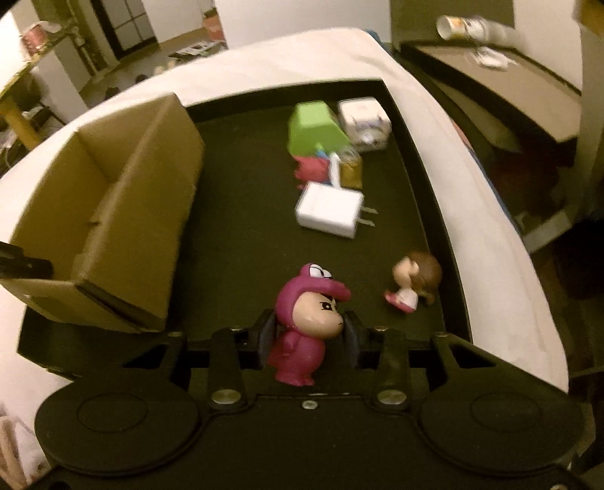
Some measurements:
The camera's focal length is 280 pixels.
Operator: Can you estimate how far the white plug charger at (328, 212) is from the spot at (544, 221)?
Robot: 18.5 in
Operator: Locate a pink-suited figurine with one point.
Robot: (302, 320)
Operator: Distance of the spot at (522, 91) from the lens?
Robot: 13.4 in
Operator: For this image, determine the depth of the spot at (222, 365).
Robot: 2.7 in
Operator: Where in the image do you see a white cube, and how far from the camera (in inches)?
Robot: (364, 120), 9.0 in
